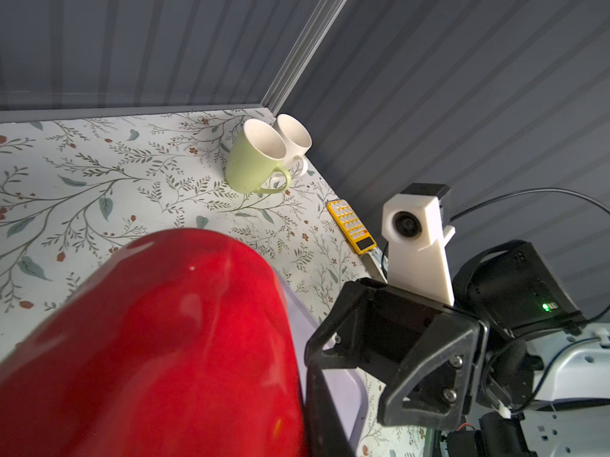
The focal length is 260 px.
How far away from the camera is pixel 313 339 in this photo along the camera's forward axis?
17.1 centimetres

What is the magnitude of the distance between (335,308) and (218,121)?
1.566ft

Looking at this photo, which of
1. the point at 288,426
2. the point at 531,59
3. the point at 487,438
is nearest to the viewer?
the point at 288,426

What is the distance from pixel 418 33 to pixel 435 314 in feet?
1.835

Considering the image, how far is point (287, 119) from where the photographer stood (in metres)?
0.505

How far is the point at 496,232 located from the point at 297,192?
1.450ft

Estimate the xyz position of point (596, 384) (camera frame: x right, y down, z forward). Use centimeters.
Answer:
(26.0, 13.1, 24.0)

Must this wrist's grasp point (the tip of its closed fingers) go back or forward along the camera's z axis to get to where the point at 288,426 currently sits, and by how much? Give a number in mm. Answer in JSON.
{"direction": "back", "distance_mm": 33}

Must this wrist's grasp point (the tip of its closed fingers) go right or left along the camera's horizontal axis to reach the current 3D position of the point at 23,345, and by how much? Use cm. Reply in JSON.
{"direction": "left", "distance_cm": 5.9}

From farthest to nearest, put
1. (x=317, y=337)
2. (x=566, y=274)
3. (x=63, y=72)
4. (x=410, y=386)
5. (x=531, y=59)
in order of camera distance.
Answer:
(x=566, y=274), (x=531, y=59), (x=63, y=72), (x=317, y=337), (x=410, y=386)

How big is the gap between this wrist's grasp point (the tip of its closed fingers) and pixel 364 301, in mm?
127

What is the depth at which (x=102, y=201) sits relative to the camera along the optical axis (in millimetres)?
311

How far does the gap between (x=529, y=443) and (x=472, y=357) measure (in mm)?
328

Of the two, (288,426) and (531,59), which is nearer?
(288,426)

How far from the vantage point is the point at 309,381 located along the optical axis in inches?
3.18

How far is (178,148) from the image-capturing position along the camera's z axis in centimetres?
42.9

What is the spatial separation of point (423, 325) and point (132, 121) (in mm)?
475

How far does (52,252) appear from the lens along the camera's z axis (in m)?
0.255

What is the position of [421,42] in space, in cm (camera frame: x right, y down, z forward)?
(23.3, -35.0, 52.8)

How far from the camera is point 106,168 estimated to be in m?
0.334

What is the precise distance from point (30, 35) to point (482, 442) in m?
0.790

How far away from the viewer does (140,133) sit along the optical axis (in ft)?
1.302

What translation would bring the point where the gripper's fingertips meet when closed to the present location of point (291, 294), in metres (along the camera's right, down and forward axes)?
(-0.019, 0.048, 0.320)

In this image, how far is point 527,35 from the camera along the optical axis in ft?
1.491

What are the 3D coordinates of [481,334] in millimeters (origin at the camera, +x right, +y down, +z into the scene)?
(117, 67, 176)

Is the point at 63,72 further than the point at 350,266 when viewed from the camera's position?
No
